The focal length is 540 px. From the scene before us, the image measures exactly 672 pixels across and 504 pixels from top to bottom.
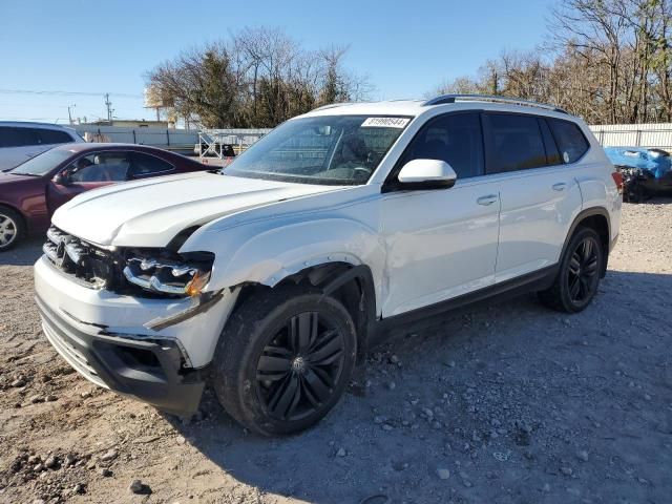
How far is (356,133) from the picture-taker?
368cm

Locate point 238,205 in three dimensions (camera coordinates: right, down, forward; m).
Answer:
(-0.51, -0.25, 2.85)

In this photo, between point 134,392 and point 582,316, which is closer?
point 134,392

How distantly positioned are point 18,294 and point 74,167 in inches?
106

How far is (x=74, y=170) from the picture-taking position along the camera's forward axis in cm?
757

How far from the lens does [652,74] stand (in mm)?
27297

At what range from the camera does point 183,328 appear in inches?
97.5

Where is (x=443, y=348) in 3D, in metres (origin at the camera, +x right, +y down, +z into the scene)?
(0.84, 0.75, 4.22)

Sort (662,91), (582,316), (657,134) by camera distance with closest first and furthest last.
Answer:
(582,316), (657,134), (662,91)

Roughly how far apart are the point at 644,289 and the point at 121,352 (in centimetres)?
540

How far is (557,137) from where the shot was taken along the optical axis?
475 centimetres

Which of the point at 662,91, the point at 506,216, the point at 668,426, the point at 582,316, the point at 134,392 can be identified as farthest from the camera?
the point at 662,91

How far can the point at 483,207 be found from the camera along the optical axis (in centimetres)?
376

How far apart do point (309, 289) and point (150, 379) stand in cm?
89

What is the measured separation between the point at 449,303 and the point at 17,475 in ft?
8.82

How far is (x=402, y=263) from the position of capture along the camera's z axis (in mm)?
3311

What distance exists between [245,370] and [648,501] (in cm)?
201

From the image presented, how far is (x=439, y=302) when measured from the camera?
12.0 feet

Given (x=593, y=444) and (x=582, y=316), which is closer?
(x=593, y=444)

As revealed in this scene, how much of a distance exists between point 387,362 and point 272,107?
40.0m

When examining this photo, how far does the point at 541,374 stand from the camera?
12.5 ft

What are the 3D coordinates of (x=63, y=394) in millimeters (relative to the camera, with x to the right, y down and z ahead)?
(-1739, 908, 3441)

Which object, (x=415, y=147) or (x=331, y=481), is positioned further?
(x=415, y=147)
